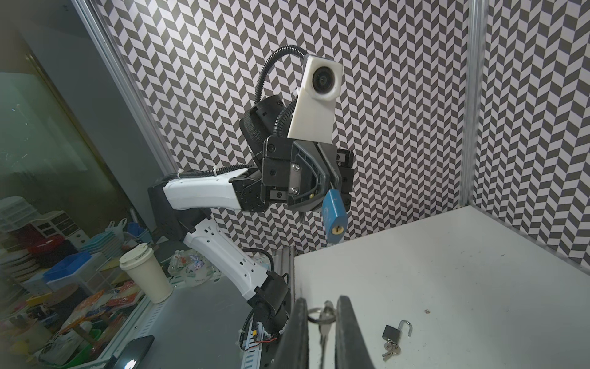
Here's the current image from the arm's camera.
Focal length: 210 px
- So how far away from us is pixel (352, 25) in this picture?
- 0.583m
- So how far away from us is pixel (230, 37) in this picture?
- 0.563m
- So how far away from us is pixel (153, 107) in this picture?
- 0.602m
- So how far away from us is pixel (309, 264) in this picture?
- 0.710m
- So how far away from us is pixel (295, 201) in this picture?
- 0.207m
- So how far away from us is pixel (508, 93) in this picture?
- 0.581m
